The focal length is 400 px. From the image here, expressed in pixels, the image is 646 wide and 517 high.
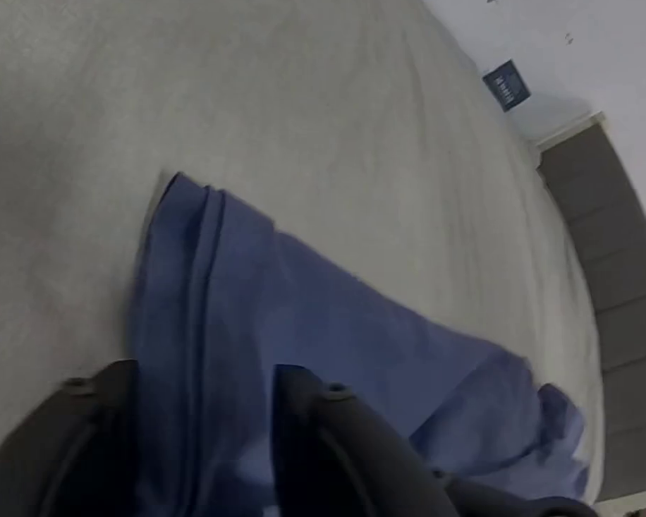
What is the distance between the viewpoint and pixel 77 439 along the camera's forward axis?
0.215 ft

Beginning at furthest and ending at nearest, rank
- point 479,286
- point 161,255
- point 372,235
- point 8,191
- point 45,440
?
point 479,286 > point 372,235 > point 161,255 > point 8,191 > point 45,440

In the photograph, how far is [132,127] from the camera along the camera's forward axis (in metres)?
0.136

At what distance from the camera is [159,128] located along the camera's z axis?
0.480 ft

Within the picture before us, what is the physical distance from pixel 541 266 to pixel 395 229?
23.14 inches

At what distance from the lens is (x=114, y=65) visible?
0.134m

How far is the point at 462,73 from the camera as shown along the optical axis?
79.4 cm

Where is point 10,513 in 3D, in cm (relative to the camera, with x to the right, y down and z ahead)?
(-4.3, 4.2, 4.1)

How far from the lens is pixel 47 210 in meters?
0.104

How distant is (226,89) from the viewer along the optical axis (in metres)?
0.184

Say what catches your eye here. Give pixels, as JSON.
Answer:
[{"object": "shirt", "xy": [311, 344]}]

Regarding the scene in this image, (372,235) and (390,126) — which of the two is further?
(390,126)

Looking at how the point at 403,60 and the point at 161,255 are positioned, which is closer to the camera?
the point at 161,255

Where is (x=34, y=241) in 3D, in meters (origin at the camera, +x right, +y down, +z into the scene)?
(-0.086, -0.002, 0.099)

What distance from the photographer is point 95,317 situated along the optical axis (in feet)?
0.362

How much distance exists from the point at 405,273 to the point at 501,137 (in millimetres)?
718

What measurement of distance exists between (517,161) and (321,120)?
0.833 m

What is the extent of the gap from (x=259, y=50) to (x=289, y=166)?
0.079 m
